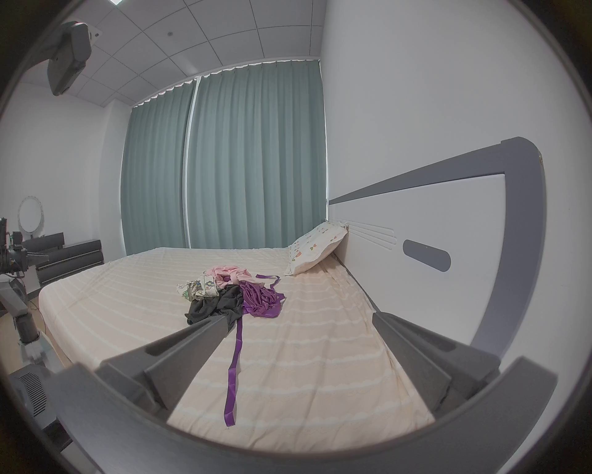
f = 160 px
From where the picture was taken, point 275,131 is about 5.5 ft away.
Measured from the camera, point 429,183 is 0.9 ft away.
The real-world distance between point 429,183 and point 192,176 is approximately 7.6 ft.
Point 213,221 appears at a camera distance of 6.1 ft.
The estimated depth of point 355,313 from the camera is 1.7 ft.
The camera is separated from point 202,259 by 3.9 ft.
